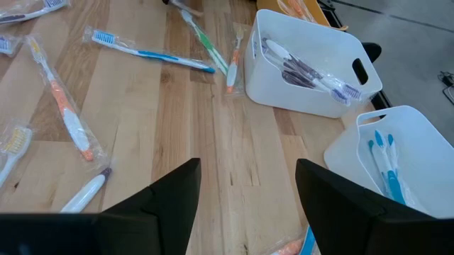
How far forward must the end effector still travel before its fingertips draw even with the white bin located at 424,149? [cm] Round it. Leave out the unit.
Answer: 20
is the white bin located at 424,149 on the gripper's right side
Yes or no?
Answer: Yes.
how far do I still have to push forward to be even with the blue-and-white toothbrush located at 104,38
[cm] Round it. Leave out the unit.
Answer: 27
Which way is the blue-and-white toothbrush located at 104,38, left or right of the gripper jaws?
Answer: left
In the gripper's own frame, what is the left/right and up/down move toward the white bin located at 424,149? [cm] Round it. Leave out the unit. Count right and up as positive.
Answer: [27, -9]
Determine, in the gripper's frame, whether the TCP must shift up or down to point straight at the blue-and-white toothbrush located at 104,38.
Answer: up
